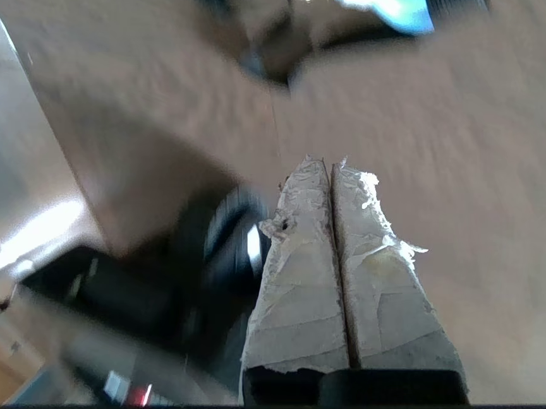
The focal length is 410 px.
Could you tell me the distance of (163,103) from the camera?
0.524 metres

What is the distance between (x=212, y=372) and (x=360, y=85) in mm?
280

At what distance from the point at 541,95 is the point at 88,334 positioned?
42.6cm

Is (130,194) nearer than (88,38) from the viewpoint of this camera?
No

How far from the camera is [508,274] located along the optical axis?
1.351ft

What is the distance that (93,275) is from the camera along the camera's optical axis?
41.4cm

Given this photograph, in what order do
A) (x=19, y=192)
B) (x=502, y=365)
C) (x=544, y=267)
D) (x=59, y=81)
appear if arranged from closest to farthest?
(x=544, y=267) → (x=502, y=365) → (x=59, y=81) → (x=19, y=192)

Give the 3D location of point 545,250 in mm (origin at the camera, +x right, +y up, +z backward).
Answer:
(261, -45, -374)

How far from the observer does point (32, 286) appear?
1.326 feet

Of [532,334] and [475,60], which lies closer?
[475,60]

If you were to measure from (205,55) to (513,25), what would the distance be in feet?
0.976

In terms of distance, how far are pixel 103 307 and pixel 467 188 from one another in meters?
0.359

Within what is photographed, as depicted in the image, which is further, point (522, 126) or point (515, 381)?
point (515, 381)

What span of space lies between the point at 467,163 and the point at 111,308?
35.3cm

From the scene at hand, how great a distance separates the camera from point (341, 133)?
0.415 m

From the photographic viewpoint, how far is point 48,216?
0.922 metres

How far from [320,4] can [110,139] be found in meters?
0.410

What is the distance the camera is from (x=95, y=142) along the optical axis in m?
0.657

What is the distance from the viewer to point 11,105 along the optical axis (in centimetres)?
71.6

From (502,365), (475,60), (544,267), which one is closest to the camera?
(475,60)

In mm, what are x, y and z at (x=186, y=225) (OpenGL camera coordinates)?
(-96, -24, -461)

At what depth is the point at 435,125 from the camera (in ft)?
1.176

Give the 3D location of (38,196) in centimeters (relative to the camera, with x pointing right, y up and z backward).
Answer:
(-49.7, 1.7, -88.4)
